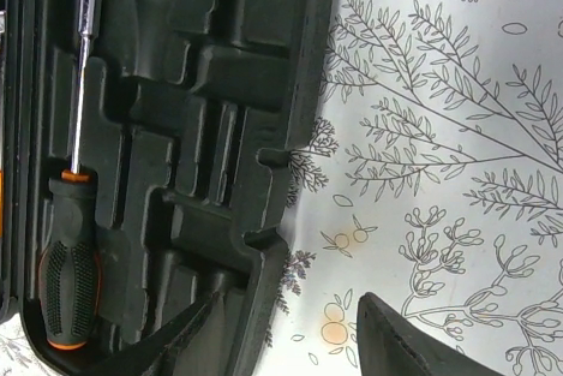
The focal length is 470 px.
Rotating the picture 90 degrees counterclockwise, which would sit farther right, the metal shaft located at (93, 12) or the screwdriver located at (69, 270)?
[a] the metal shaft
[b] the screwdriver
[b]
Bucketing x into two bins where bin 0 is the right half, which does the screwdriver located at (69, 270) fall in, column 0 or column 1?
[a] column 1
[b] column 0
[a]
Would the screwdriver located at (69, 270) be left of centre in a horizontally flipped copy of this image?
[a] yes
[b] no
[b]
